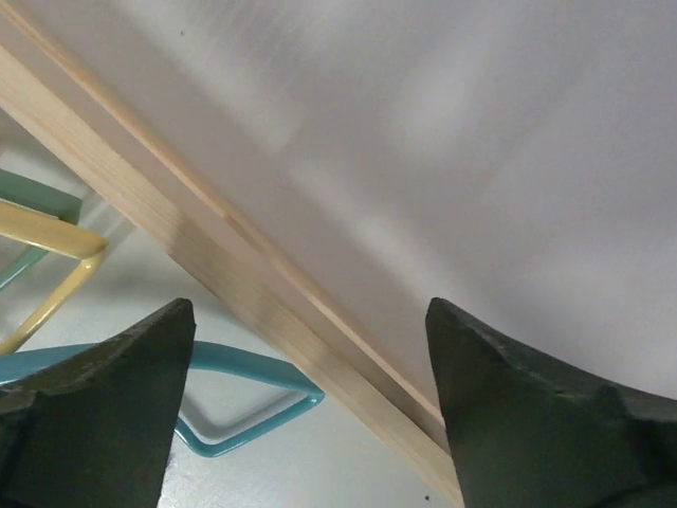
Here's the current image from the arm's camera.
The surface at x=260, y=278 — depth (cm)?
11.4
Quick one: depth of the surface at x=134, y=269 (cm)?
15.3
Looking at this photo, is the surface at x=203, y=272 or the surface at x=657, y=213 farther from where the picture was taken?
surface at x=657, y=213
